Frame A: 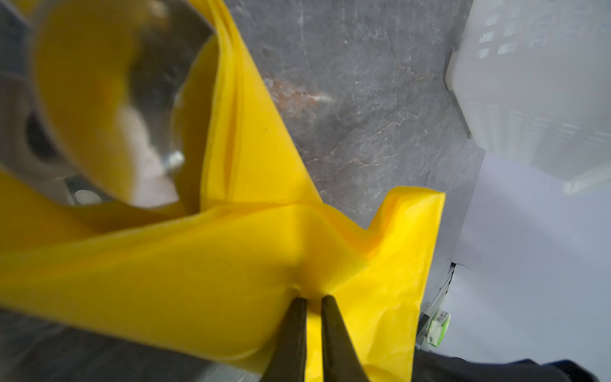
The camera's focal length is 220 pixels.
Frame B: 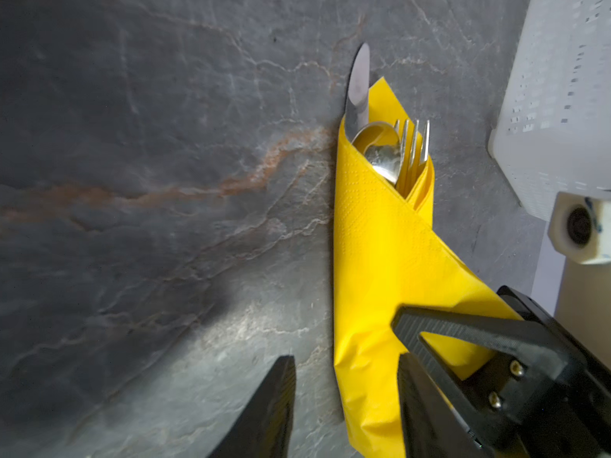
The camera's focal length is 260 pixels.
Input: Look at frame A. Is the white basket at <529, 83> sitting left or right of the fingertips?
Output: right
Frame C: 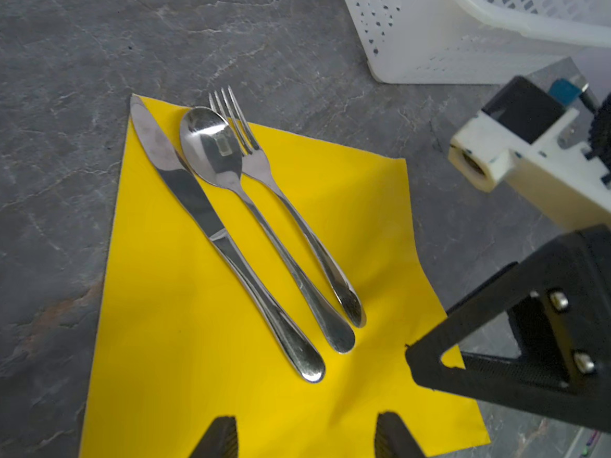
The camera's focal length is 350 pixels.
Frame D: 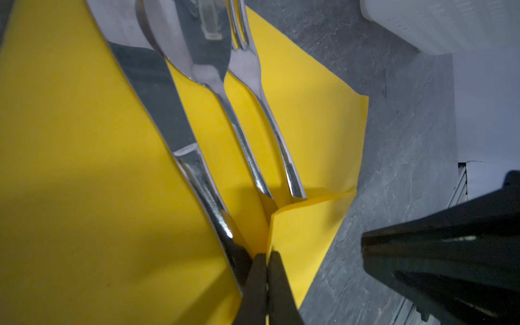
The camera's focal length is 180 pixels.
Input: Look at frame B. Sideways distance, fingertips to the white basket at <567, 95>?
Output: right by 18.6 cm
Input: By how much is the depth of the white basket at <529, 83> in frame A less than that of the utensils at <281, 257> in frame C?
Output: 8.5 cm
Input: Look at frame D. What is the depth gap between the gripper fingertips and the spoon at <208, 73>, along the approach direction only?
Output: about 3.2 cm
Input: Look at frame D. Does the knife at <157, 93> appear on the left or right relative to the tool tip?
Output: left
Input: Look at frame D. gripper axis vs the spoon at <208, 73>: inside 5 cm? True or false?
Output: false
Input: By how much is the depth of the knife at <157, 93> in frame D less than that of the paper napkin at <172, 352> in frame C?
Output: 10.4 cm
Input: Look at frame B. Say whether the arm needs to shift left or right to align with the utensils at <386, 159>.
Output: right
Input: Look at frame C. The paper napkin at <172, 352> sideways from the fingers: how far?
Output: left by 6.3 cm
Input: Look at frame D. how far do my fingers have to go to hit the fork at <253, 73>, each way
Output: left by 0.4 cm, then up by 8.2 cm, then forward by 4.8 cm
